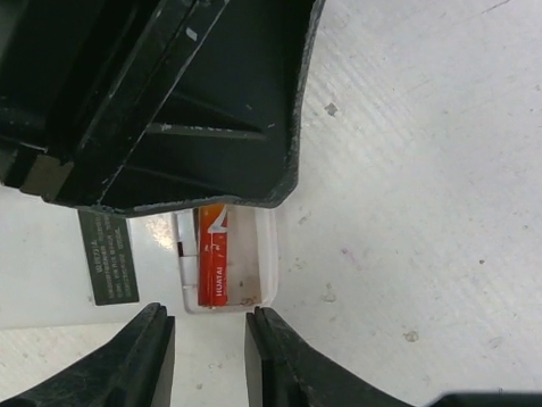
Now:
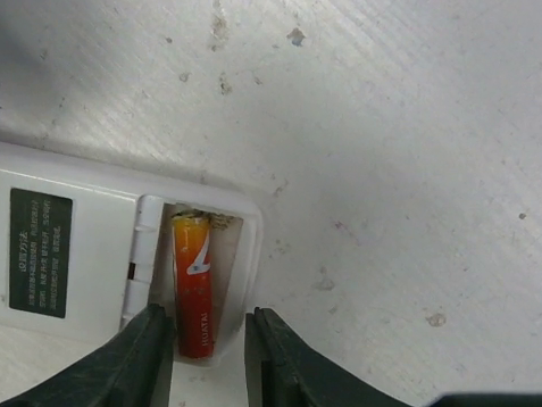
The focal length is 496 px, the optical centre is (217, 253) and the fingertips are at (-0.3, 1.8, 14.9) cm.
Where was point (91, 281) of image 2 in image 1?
[152, 267]
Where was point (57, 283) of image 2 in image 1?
[127, 274]
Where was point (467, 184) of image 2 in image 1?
[443, 232]
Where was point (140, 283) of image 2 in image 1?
[189, 260]
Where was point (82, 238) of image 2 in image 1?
[138, 234]
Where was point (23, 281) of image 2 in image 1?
[101, 280]
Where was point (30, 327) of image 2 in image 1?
[113, 319]
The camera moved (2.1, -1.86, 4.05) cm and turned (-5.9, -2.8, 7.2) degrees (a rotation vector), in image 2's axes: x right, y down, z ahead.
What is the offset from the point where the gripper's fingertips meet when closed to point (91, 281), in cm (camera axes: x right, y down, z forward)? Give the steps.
In image 1: (152, 267)
Lens distortion: small
With the camera's turn undone = (152, 267) rotated by (5.9, 2.8, -7.2) degrees = (175, 223)
Shift in x = 175 − 91 = 84 px
Pixels from centre = 175 − 217 = -42 px
Depth = (focal length × move right − pixels from centre × move ahead) ÷ shift = (496 × 2.1 − (-42) × 4.05) ÷ 84 = (1041.6 − (-170.1)) ÷ 84 = 1211.7 ÷ 84 = 14.4 cm
Right of the camera = (x − centre x) × depth ÷ focal length = (91 − 217) × 14.4 ÷ 496 = -3.7 cm
Down from the camera = (y − centre y) × depth ÷ focal length = (281 − 253) × 14.4 ÷ 496 = 0.8 cm
Offset = (right, down, depth) − fingertips = (-3.7, 0.8, 14.4) − (-0.3, 1.8, 14.9) = (-3.4, -1.0, -0.5) cm
If I closed now, would that point be between the fingertips? maybe
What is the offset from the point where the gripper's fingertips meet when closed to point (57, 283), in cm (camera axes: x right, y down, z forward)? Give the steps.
In image 1: (127, 274)
Lens distortion: small
With the camera's turn undone = (127, 274) rotated by (5.9, 2.8, -7.2) degrees = (152, 233)
Shift in x = 152 − 57 = 95 px
Pixels from centre = 152 − 217 = -65 px
Depth = (focal length × move right − pixels from centre × move ahead) ÷ shift = (496 × 2.1 − (-65) × 4.05) ÷ 95 = (1041.6 − (-263.25)) ÷ 95 = 1304.85 ÷ 95 = 13.7 cm
Right of the camera = (x − centre x) × depth ÷ focal length = (57 − 217) × 13.7 ÷ 496 = -4.4 cm
Down from the camera = (y − centre y) × depth ÷ focal length = (283 − 253) × 13.7 ÷ 496 = 0.8 cm
Offset = (right, down, depth) − fingertips = (-4.4, 0.8, 13.7) − (-0.3, 1.8, 14.9) = (-4.1, -1.0, -1.2) cm
If I closed now, would that point be between the fingertips? maybe
